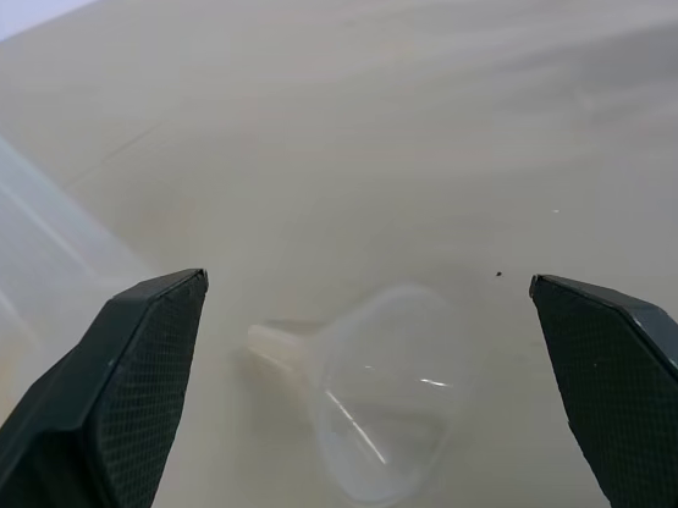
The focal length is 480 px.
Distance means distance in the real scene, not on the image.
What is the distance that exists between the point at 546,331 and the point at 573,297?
0.013 metres

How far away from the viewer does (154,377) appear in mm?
72

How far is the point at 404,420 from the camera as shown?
13.1cm

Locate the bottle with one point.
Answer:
(6, 281)

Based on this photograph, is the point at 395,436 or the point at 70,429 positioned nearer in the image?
the point at 70,429

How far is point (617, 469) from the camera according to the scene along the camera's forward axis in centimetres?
7.1

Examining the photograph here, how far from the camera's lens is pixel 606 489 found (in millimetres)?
74

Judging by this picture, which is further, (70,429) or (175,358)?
(175,358)

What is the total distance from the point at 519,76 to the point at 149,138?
0.215 m

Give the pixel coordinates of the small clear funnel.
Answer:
(371,391)

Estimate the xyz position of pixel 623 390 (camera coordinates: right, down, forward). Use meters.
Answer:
(0.042, 0.020, 0.070)

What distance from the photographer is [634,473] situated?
0.068 metres

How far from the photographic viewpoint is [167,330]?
0.253 ft

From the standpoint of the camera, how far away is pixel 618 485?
0.071m

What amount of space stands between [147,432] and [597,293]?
0.247 ft

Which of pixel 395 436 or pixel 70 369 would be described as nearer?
pixel 70 369

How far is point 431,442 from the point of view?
0.125 metres

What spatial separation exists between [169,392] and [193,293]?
21mm

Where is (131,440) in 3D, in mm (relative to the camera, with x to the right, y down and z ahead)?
(-28, 25, 64)
